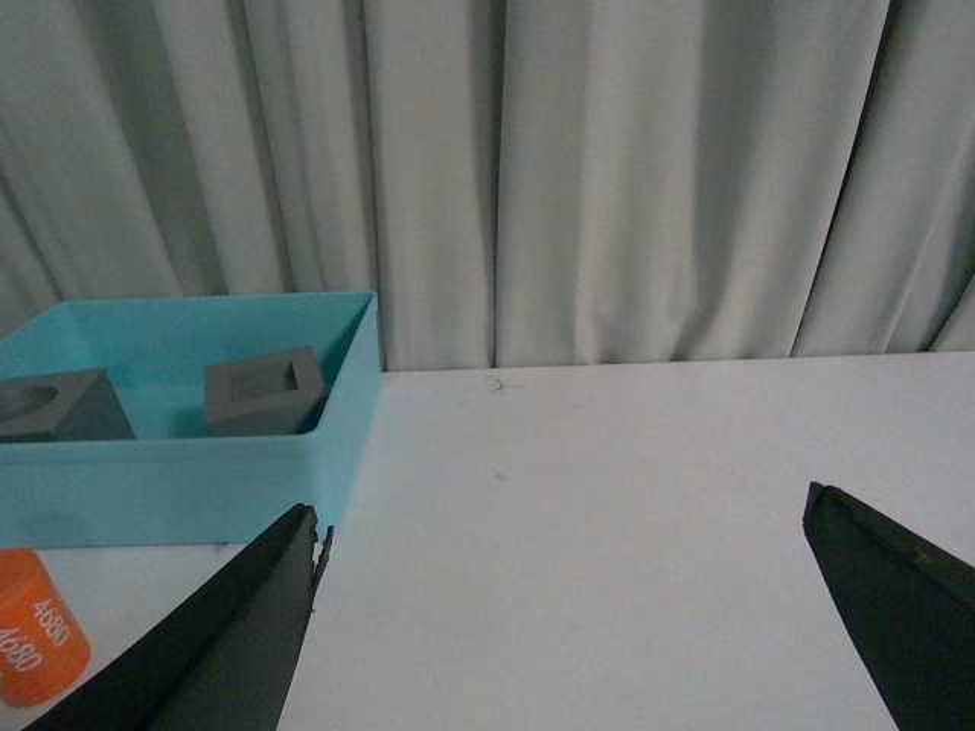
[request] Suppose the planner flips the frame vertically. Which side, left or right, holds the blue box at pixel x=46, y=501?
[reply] left
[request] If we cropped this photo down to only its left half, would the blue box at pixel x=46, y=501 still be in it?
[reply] yes
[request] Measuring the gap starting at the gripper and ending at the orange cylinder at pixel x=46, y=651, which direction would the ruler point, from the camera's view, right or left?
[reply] left
